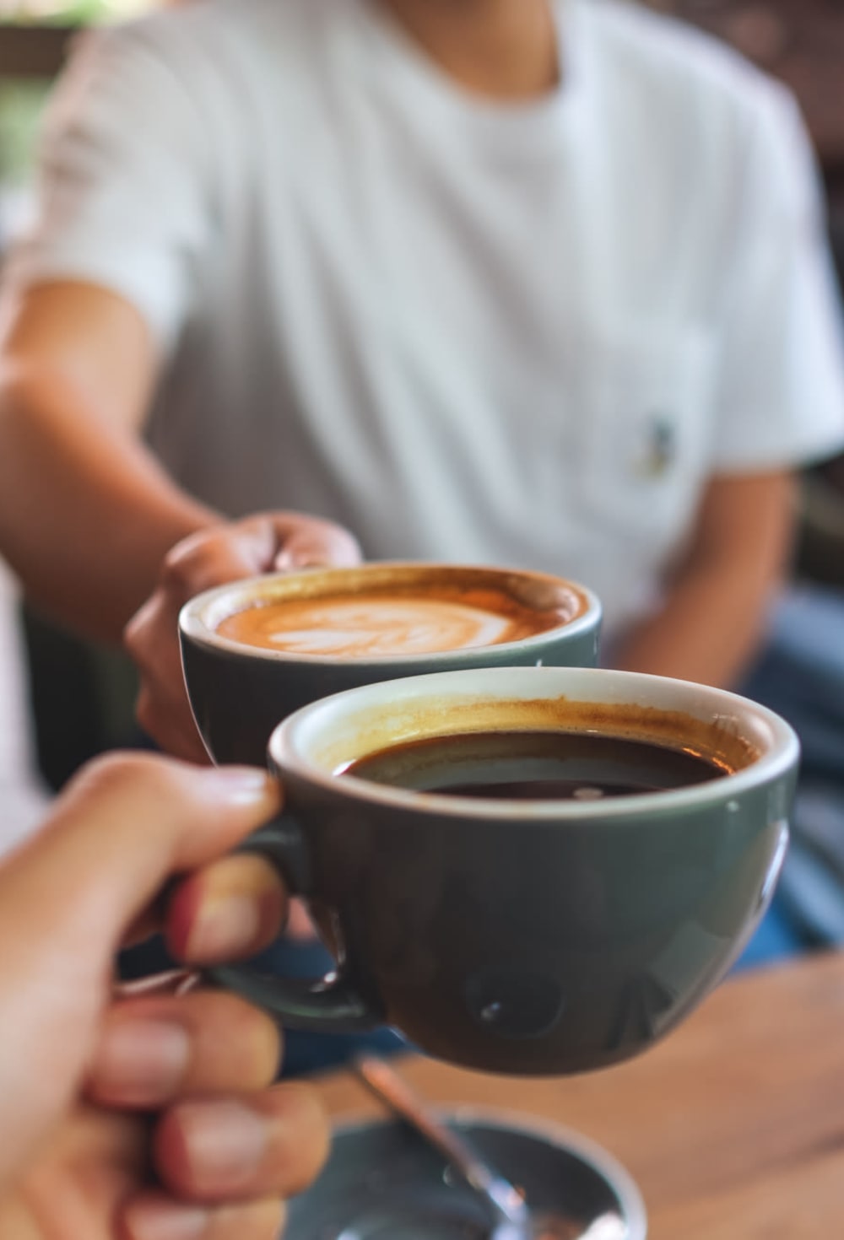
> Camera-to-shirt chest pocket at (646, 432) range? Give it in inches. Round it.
Looks like 41 inches.
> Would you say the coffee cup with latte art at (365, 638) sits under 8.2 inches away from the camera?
no
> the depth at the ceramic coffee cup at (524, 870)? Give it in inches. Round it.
Estimated at 14 inches.
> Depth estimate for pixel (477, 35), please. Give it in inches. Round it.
Roughly 38 inches.
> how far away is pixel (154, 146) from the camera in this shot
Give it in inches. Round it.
About 34 inches from the camera.
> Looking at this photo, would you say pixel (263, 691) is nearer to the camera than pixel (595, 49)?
yes
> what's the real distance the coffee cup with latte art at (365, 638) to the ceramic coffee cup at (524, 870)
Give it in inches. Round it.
It comes to 5 inches.
